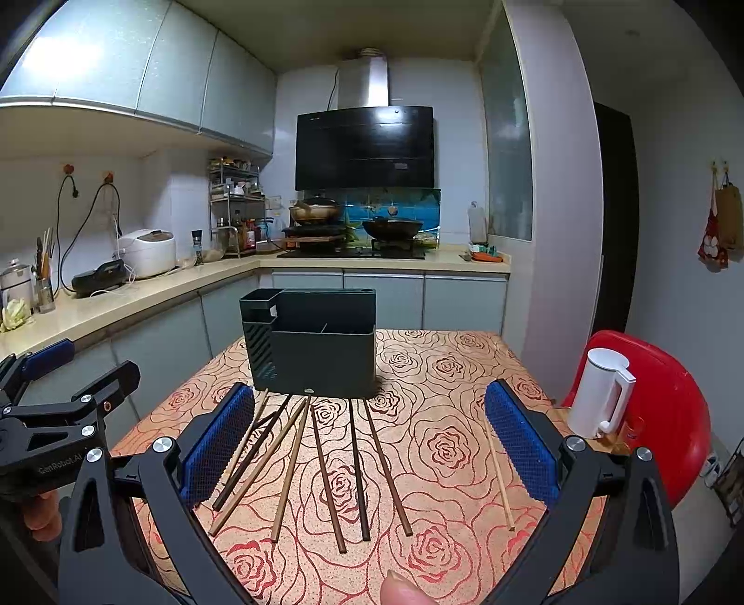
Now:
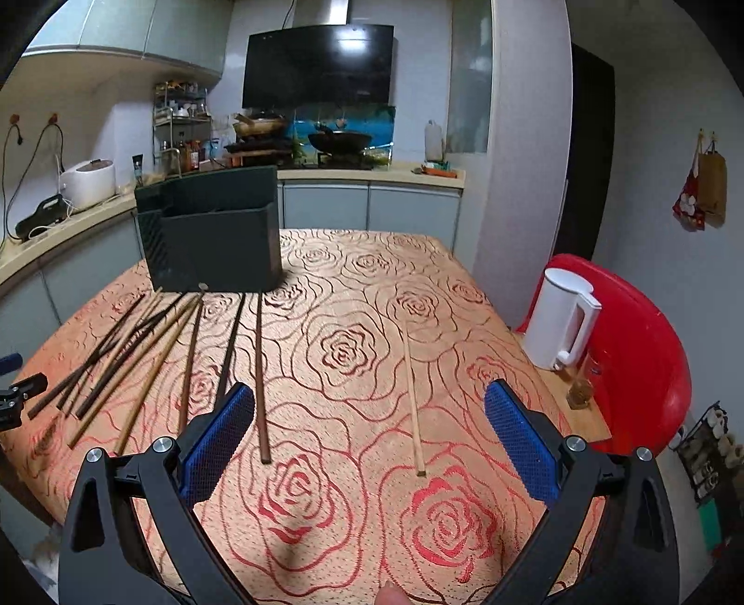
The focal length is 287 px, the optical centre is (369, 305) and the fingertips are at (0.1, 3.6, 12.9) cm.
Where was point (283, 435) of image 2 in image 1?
[416, 515]
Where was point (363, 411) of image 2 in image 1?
[469, 493]
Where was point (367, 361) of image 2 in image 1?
[465, 457]
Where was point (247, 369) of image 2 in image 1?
[375, 469]
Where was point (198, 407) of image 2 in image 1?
[343, 500]
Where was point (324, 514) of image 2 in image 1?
[454, 561]
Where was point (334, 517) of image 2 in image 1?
[460, 562]
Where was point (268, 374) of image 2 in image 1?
[394, 472]
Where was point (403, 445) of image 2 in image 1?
[498, 512]
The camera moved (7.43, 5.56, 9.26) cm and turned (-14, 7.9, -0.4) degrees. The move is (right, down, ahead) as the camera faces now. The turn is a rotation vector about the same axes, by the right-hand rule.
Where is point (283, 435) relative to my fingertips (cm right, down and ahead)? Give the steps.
Match in image 1: (416, 515)
Lens distortion: too large to triangulate
Estimated depth ≈ 18.7 cm
Right of the camera ≈ -6.3 cm
Down from the camera ≈ 9.5 cm
Offset = (right, down, depth) - fingertips = (-6.3, 9.5, 18.7) - (0.1, 3.6, 12.9) = (-6.4, 5.9, 5.8) cm
Is that point where the fingertips would close? no
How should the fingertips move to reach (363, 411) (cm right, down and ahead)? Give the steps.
Match in image 1: (469, 493)
Lens distortion: too large to triangulate
Estimated depth ≈ 21.3 cm
Right of the camera ≈ -0.5 cm
Down from the camera ≈ 8.3 cm
Offset = (right, down, depth) - fingertips = (-0.5, 8.3, 21.3) - (0.1, 3.6, 12.9) = (-0.6, 4.7, 8.4) cm
Is that point where the fingertips would close? no
